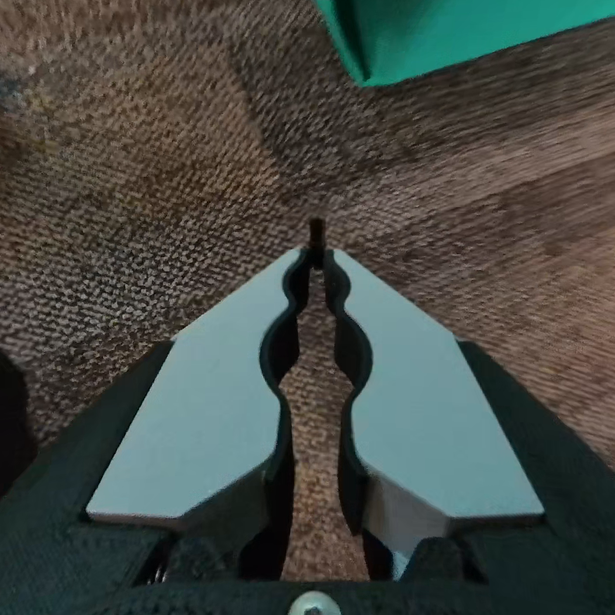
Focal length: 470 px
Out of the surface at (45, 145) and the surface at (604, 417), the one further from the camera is the surface at (604, 417).
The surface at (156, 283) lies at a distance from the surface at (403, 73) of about 0.292 meters.
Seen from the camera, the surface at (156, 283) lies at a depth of 0.420 meters.
